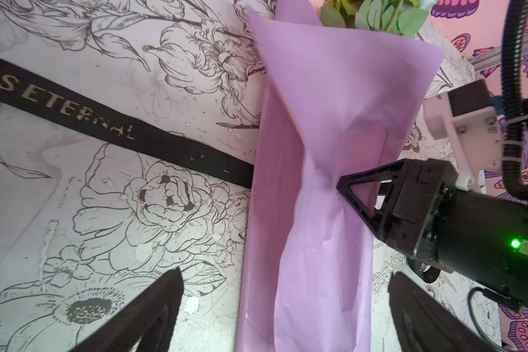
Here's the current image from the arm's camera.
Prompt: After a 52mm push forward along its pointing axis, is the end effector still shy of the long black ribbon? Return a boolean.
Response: True

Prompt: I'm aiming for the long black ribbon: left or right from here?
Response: left

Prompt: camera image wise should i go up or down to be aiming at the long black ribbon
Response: up

